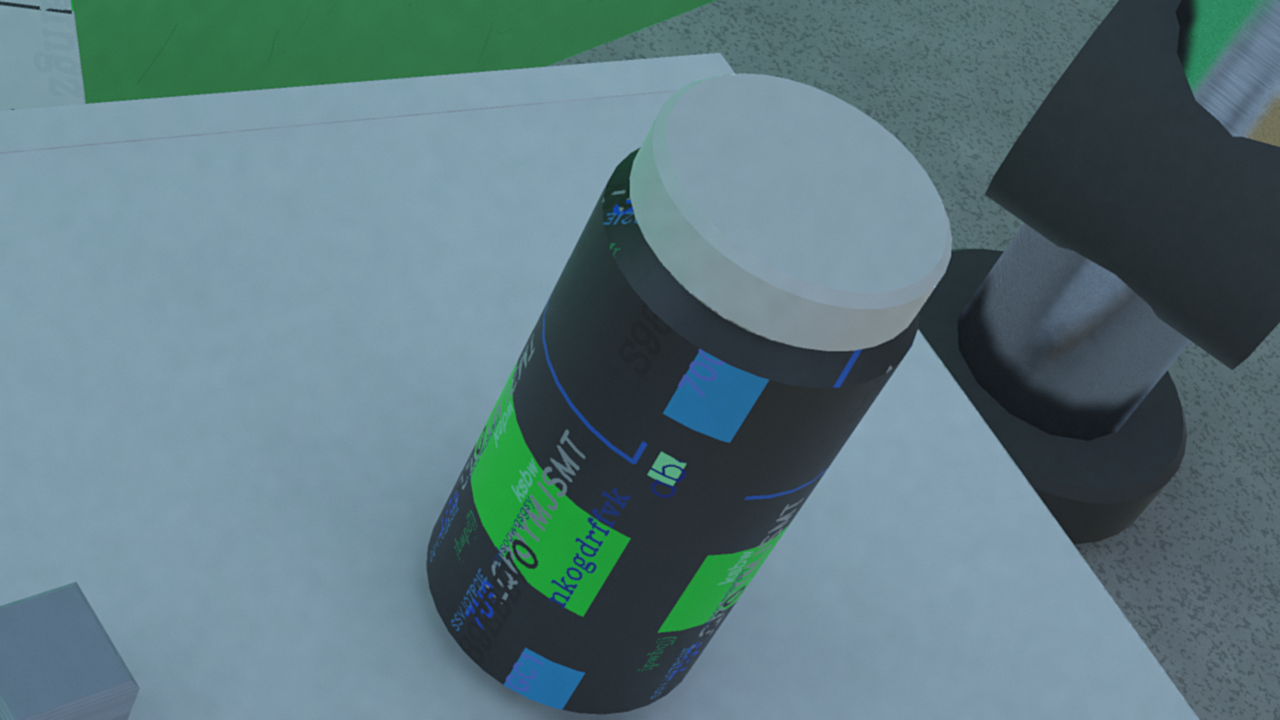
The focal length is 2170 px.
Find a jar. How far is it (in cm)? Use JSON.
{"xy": [685, 389], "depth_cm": 38.3}
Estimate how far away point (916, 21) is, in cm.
110.0
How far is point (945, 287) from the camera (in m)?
0.903
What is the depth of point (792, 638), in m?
0.494
